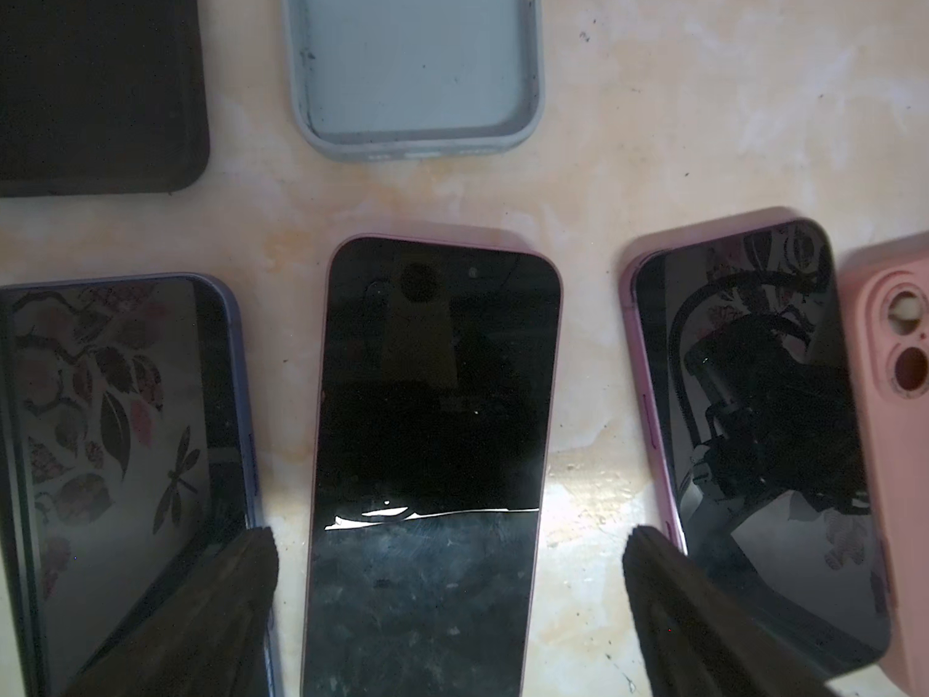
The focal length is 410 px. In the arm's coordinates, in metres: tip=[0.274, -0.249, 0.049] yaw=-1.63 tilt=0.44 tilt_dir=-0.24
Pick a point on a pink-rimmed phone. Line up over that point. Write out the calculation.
Pink-rimmed phone: at (435, 453)
Going straight down, the gripper lands at: (434, 488)
Gap right in the image ≈ 0.000 m
Gap up in the image ≈ 0.010 m
Image right, in the arm's axes = (cos(yaw), sin(yaw)) = (cos(-1.63), sin(-1.63)) = (-0.059, -0.998)
Image up, in the arm's axes = (-sin(yaw), cos(yaw)) = (0.998, -0.059)
Move = gap right × image right + gap up × image up = 0.000 × (-0.059, -0.998) + 0.010 × (0.998, -0.059) = (0.010, -0.001) m
Goal = tip + move = (0.274, -0.249) + (0.010, -0.001) = (0.284, -0.250) m
Distance to move = √(0.010² + (-0.001)²) = 0.010 m
Lined up already (within 0.02 m)? 0.010 < 0.02, so yes
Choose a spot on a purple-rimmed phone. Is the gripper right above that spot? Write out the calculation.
Purple-rimmed phone: at (758, 439)
Going straight down, the gripper lands at: (434, 488)
Gap right in the image ≈ 0.110 m
Gap up in the image ≈ 0.011 m
Image right, in the arm's axes = (cos(yaw), sin(yaw)) = (cos(-1.63), sin(-1.63)) = (-0.059, -0.998)
Image up, in the arm's axes = (-sin(yaw), cos(yaw)) = (0.998, -0.059)
Move = gap right × image right + gap up × image up = 0.110 × (-0.059, -0.998) + 0.011 × (0.998, -0.059) = (0.004, -0.110) m
Goal = tip + move = (0.274, -0.249) + (0.004, -0.110) = (0.278, -0.359) m
Distance to move = √(0.004² + (-0.110)²) = 0.110 m
Lined up (within 0.02 m)? 0.110 ≥ 0.02, so no
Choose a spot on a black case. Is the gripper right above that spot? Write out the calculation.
Black case: at (55, 74)
Going straight down, the gripper lands at: (434, 488)
Gap right in the image ≈ -0.106 m
Gap up in the image ≈ 0.114 m
Image right, in the arm's axes = (cos(yaw), sin(yaw)) = (cos(-1.63), sin(-1.63)) = (-0.059, -0.998)
Image up, in the arm's axes = (-sin(yaw), cos(yaw)) = (0.998, -0.059)
Move = gap right × image right + gap up × image up = -0.106 × (-0.059, -0.998) + 0.114 × (0.998, -0.059) = (0.120, 0.099) m
Goal = tip + move = (0.274, -0.249) + (0.120, 0.099) = (0.394, -0.150) m
Distance to move = √(0.120² + 0.099²) = 0.156 m
Lined up (within 0.02 m)? 0.156 ≥ 0.02, so no
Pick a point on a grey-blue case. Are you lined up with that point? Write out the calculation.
Grey-blue case: at (412, 62)
Going straight down, the gripper lands at: (434, 488)
Gap right in the image ≈ -0.006 m
Gap up in the image ≈ 0.124 m
Image right, in the arm's axes = (cos(yaw), sin(yaw)) = (cos(-1.63), sin(-1.63)) = (-0.059, -0.998)
Image up, in the arm's axes = (-sin(yaw), cos(yaw)) = (0.998, -0.059)
Move = gap right × image right + gap up × image up = -0.006 × (-0.059, -0.998) + 0.124 × (0.998, -0.059) = (0.124, -0.001) m
Goal = tip + move = (0.274, -0.249) + (0.124, -0.001) = (0.398, -0.250) m
Distance to move = √(0.124² + (-0.001)²) = 0.124 m
Lined up (within 0.02 m)? 0.124 ≥ 0.02, so no
